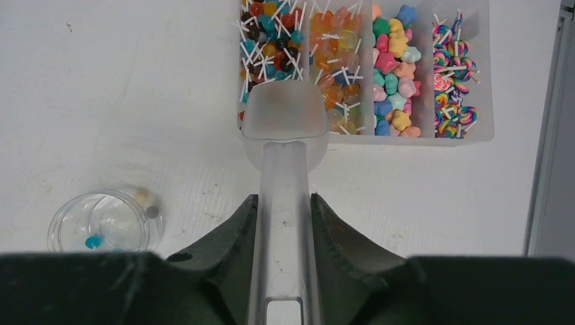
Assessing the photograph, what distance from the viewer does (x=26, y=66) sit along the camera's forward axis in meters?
0.318

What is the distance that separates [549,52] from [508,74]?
7.5cm

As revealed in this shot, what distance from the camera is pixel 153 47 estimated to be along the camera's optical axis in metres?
0.337

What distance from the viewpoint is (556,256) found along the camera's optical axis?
39.7 centimetres

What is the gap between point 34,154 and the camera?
0.313 meters

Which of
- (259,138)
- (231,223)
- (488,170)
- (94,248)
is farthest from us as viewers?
(488,170)

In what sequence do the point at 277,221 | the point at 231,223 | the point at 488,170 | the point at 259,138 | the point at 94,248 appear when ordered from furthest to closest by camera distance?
the point at 488,170 > the point at 94,248 > the point at 259,138 > the point at 277,221 > the point at 231,223

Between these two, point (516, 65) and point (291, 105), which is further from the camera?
point (516, 65)

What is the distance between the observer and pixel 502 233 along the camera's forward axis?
38.2 centimetres

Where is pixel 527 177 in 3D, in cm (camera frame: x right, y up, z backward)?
(32.5, -1.7, -39.4)

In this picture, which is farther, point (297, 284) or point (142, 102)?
point (142, 102)

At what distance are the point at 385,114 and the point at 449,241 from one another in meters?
0.186

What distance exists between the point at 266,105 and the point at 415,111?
0.248 m

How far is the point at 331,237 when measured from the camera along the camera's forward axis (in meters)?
0.089

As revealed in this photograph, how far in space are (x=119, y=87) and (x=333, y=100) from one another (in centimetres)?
24.4

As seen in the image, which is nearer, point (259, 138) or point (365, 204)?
point (259, 138)

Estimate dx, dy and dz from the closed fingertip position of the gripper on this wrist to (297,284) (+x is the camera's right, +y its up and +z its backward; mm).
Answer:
(5, -26, 43)

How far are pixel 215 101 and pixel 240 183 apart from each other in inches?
3.96

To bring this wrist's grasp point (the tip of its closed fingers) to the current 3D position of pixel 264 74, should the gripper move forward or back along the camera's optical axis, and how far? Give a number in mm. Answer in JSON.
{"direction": "forward", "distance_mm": 175}

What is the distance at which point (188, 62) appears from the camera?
1.120 feet

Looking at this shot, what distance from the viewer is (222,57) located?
34.7cm

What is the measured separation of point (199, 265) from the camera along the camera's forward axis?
0.061 m

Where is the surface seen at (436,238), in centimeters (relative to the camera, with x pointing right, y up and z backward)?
(18.7, -9.3, -36.9)

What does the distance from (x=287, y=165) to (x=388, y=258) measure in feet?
0.283

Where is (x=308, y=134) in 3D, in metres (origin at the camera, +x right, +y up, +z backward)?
(0.011, 0.017, -0.163)

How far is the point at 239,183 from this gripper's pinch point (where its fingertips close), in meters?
0.199

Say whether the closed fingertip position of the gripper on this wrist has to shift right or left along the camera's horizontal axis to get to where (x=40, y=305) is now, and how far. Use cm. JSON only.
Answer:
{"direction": "left", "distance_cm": 2.5}
